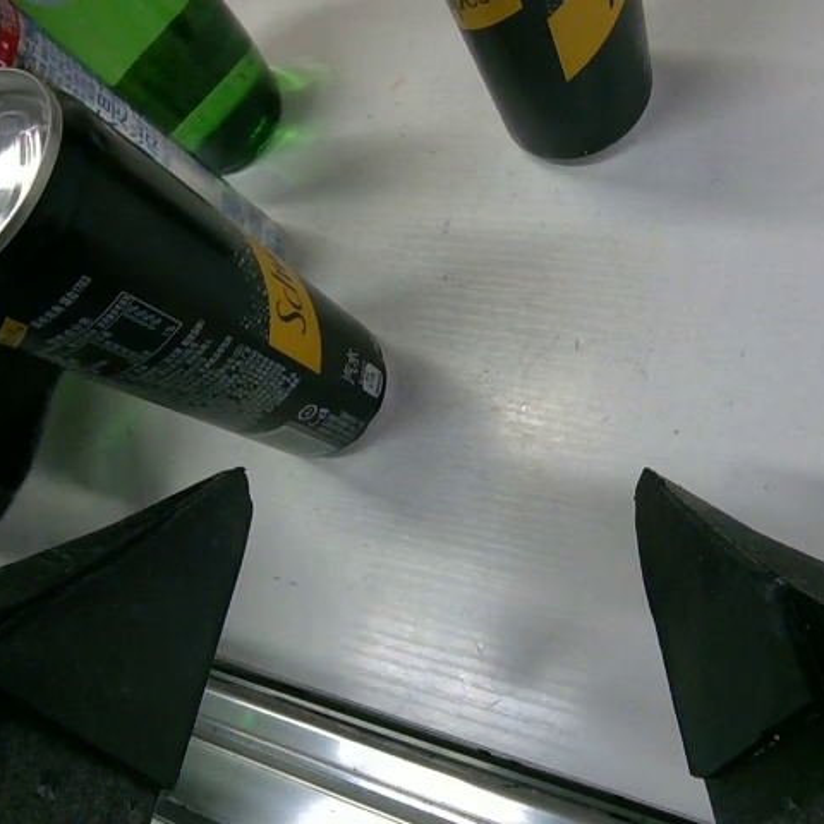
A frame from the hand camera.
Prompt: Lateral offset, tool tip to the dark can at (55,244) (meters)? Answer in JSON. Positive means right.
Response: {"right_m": -0.08}

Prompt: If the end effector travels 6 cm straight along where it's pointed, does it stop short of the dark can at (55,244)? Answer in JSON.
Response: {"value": false}

